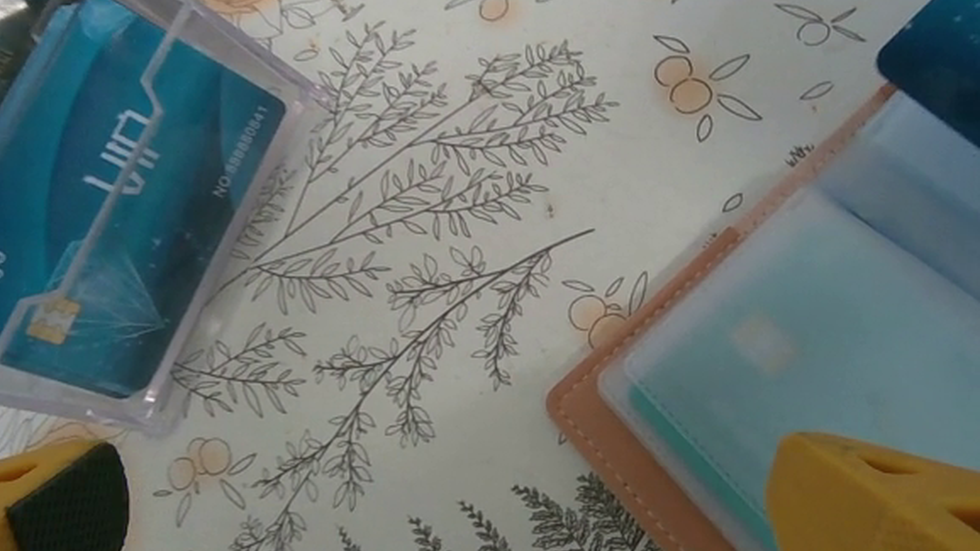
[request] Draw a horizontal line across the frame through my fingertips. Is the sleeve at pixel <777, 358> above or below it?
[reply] above
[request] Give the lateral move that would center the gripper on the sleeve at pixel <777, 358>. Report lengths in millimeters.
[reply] right 67 mm
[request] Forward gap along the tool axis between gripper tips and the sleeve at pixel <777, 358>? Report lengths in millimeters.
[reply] ~39 mm
